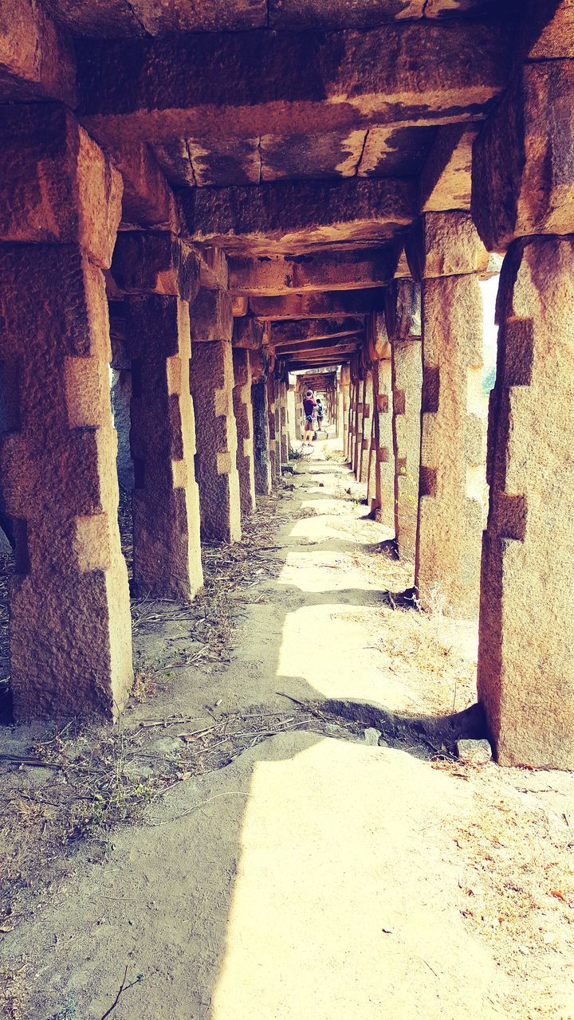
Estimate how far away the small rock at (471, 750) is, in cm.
300.4
